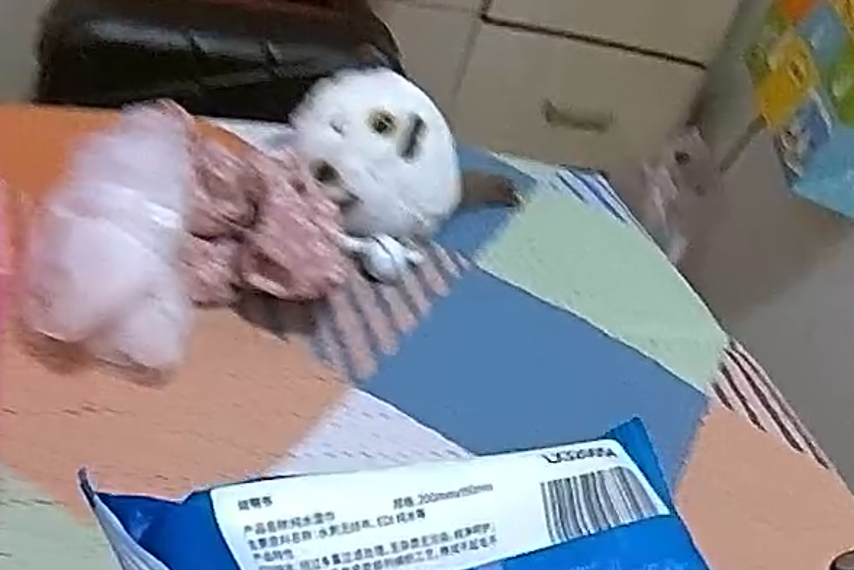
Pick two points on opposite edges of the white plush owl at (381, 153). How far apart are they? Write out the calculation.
Real span ≈ 8.1 cm
Edges: (330, 77), (434, 232)
Span in the image = √((434 - 330)² + (232 - 77)²) = 187 px
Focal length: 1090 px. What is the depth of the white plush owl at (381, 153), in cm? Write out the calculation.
Depth = focal length × real span / span in the image = 1090 × 8.1 / 187 = 47.2 cm
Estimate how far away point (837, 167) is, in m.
0.960
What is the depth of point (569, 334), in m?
0.463
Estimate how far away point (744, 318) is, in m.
1.248
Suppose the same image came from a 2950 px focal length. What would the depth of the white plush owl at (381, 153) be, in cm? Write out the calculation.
Depth = focal length × real span / span in the image = 2950 × 8.1 / 187 = 127.8 cm
